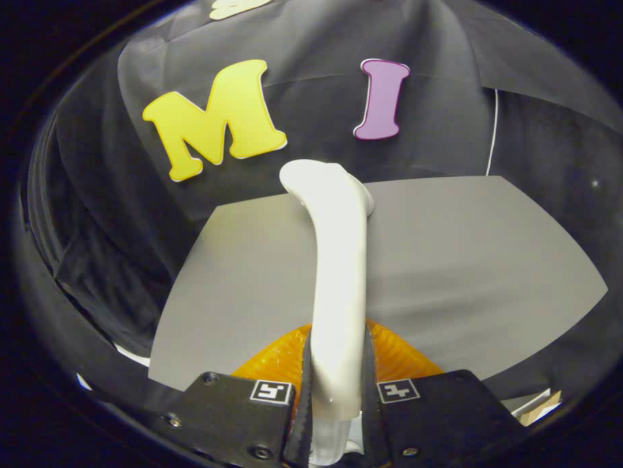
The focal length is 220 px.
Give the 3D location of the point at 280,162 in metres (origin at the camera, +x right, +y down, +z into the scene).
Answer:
(-0.085, -0.215, 0.562)

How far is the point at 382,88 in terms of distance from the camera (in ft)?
1.431

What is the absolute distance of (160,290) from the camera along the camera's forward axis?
0.688ft

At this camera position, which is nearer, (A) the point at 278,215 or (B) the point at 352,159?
(A) the point at 278,215

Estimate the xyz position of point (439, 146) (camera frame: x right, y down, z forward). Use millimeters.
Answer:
(375, -311, 542)

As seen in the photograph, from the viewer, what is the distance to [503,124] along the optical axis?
0.388m

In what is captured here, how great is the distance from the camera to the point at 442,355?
123 millimetres

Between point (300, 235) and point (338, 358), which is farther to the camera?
point (300, 235)

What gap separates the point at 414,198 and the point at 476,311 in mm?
215

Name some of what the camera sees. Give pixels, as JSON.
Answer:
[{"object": "garment steamer", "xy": [337, 275]}]

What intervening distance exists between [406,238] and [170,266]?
0.278 meters

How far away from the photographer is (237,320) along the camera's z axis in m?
0.185

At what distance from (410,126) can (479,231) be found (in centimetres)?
47.0

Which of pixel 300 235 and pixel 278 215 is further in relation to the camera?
pixel 278 215

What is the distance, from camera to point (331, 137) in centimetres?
53.3

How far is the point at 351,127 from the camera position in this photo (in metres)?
0.516

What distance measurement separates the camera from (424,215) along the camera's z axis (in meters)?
0.264

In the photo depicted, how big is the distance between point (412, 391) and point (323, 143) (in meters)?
0.594
